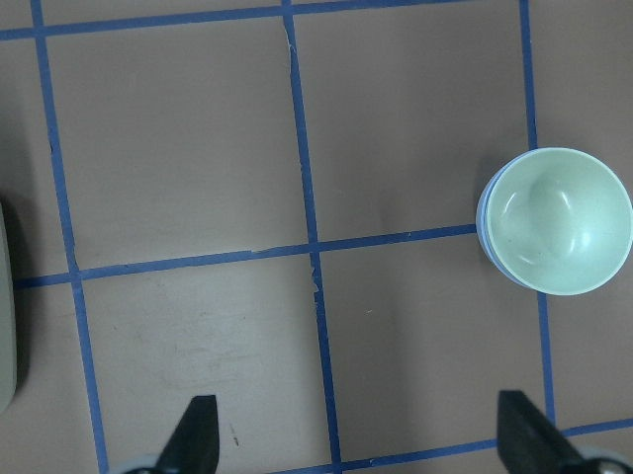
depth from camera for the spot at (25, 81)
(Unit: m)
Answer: ~0.442m.
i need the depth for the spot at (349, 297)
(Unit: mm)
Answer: ~479mm.
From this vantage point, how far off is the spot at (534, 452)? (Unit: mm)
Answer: ~121mm.
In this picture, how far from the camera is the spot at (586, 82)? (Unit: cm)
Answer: ~48.1cm.
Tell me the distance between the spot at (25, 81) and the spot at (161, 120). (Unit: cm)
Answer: ~13.5cm.
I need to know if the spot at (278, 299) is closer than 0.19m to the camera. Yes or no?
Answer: No.
